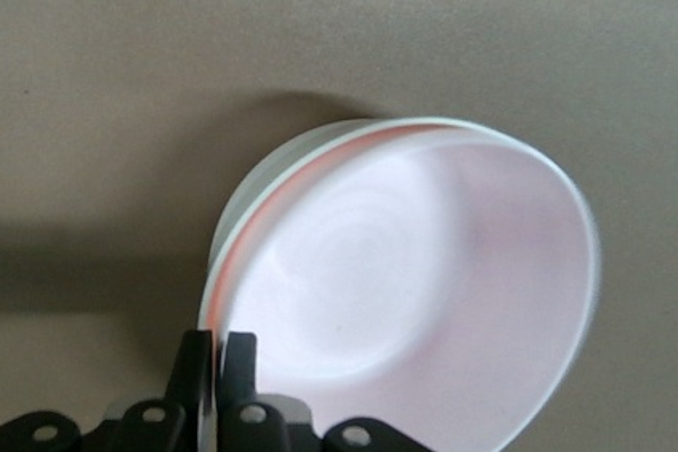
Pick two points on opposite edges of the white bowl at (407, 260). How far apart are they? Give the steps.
Real span ≈ 11.7 cm
Opposite edges: (214, 232), (588, 325)
Apparent span = √((588 - 214)² + (325 - 232)²) = 385 px
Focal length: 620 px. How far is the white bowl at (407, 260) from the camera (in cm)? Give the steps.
Depth = focal length × real span / apparent span = 620 × 11.7 / 385 = 18.8 cm
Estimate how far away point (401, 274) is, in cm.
20.4
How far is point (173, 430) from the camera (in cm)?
11.4
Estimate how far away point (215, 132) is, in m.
0.189
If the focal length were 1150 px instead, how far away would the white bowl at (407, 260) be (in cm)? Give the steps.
Depth = focal length × real span / apparent span = 1150 × 11.7 / 385 = 34.9 cm
